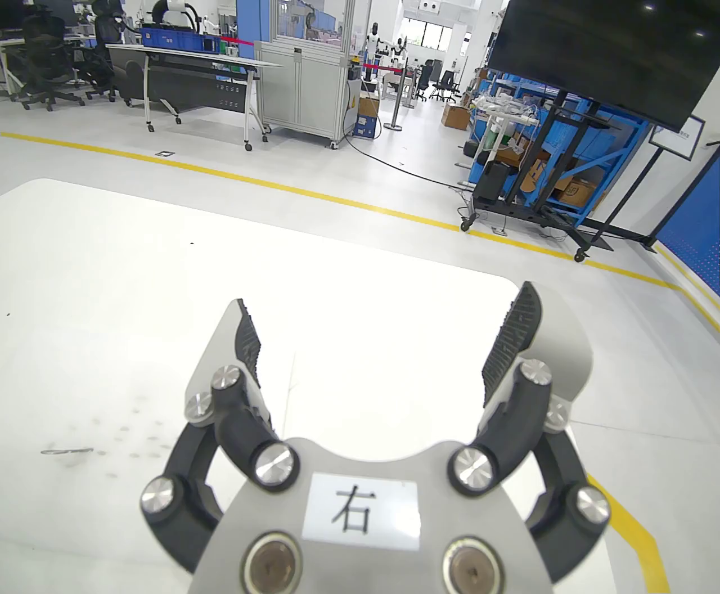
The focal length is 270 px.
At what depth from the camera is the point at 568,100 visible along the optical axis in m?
1.82

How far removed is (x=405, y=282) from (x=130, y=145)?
3.13 metres

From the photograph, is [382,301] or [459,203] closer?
[382,301]

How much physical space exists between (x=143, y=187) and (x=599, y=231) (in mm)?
3604

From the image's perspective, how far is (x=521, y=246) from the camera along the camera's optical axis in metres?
2.01

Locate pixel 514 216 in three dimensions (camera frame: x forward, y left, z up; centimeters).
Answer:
(211.7, -122.1, 52.9)

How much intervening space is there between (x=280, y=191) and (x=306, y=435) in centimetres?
209.9

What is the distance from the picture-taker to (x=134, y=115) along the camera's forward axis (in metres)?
2.87

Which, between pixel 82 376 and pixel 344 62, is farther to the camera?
pixel 344 62

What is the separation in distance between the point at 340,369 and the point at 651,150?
2977 millimetres

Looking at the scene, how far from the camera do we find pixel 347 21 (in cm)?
236.6

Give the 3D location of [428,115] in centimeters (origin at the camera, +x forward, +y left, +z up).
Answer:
(515.5, -131.1, 326.5)

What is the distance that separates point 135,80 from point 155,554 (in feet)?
14.67

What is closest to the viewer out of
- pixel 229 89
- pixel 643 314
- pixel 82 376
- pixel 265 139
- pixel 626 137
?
pixel 82 376

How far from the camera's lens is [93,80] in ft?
10.39

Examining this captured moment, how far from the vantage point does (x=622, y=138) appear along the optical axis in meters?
1.91

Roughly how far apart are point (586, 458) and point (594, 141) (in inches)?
87.50

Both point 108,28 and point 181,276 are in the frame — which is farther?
point 108,28

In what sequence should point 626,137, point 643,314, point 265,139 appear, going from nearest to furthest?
point 643,314
point 626,137
point 265,139

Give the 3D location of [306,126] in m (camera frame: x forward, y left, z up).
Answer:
(3.022, 0.623, 1.786)

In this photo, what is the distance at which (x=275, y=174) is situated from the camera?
228.2 cm

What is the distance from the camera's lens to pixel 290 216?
1.86m

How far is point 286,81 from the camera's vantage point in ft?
9.03
